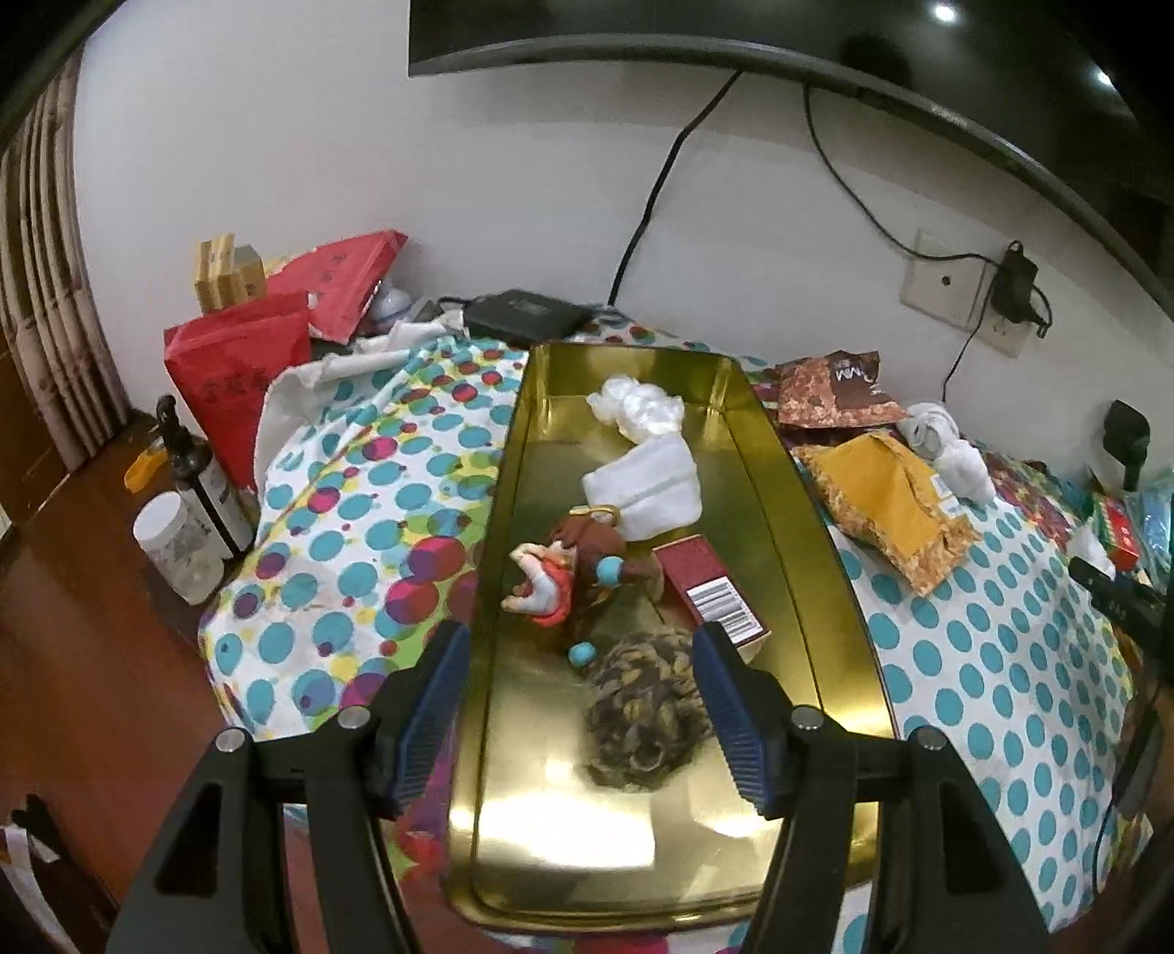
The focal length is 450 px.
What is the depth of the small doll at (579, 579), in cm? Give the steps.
Actual size ≈ 5.4 cm
Endpoints: (535, 622), (622, 539)
Apparent size = √((622 - 535)² + (622 - 539)²) = 120 px
Distance from the camera = focal length · actual size / apparent size = 450 · 5.4 / 120 = 20.2 cm
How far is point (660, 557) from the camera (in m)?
0.20
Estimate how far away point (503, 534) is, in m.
0.23
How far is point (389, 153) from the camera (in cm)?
40.7
